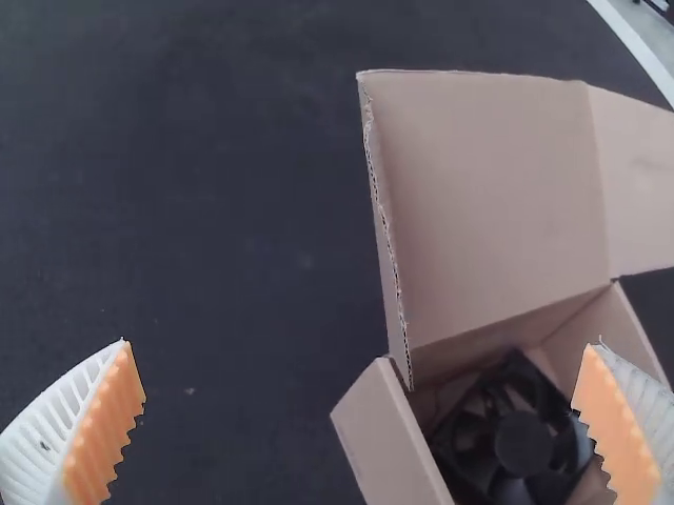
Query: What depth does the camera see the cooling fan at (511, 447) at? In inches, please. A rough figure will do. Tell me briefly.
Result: Approximately 13 inches.
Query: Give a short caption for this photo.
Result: Gripper over an open cardboard box
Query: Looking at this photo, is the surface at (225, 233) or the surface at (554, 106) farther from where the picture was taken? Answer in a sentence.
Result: That's the surface at (225, 233).
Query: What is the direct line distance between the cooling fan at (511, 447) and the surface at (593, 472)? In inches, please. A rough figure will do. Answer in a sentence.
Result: I'd say 3 inches.
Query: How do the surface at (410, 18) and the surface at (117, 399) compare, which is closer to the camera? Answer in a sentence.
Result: The surface at (117, 399) is closer.
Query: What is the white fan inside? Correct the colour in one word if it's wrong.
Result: Black
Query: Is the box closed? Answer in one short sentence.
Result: No, its lid is open.
